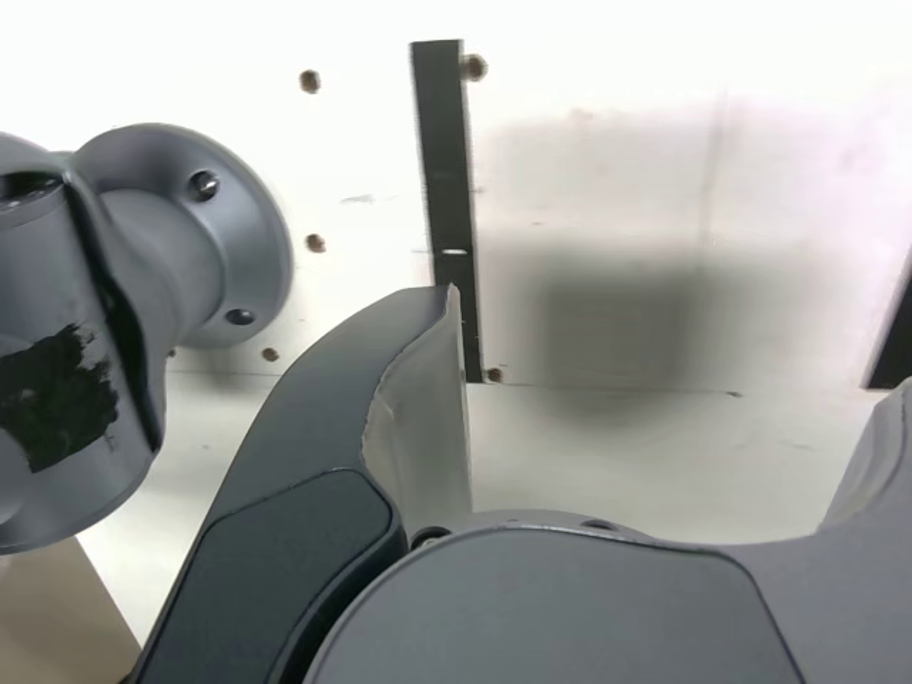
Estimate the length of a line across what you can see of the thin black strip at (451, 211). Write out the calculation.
Actual size ≈ 1.9 cm
Opposite edges: (426, 214), (472, 210)
Size in the image = sqrt((472 - 426)^2 + (214 - 210)^2) = 46 px
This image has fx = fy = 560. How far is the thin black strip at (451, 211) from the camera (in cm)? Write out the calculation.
Depth = focal length * actual size / size in the image = 560 * 1.9 / 46 = 23.1 cm
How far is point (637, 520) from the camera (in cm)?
30.5
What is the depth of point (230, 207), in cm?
22.9
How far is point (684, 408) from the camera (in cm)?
26.3
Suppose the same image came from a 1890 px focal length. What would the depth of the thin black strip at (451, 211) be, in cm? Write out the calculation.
Depth = focal length * actual size / size in the image = 1890 * 1.9 / 46 = 78.1 cm
